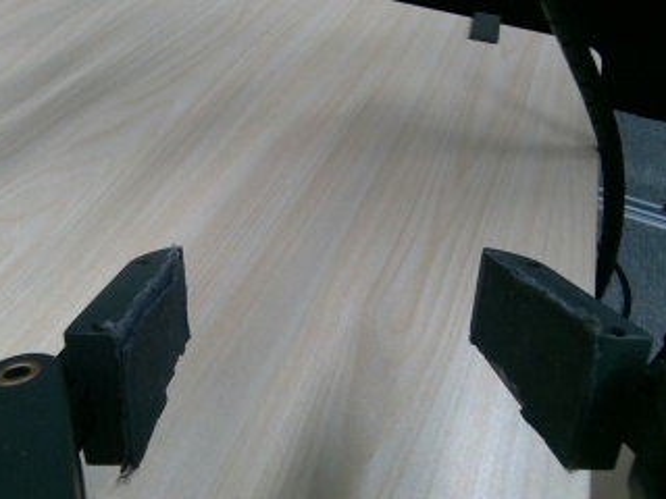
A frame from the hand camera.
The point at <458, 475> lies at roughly 14.5 centimetres from the camera.
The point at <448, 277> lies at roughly 19.5 centimetres from the camera.
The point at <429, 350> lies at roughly 17.2 centimetres from the camera.
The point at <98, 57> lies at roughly 28.3 centimetres from the camera.
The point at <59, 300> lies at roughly 16.6 centimetres from the camera.
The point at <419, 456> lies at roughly 14.7 centimetres from the camera.
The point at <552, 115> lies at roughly 28.3 centimetres from the camera.
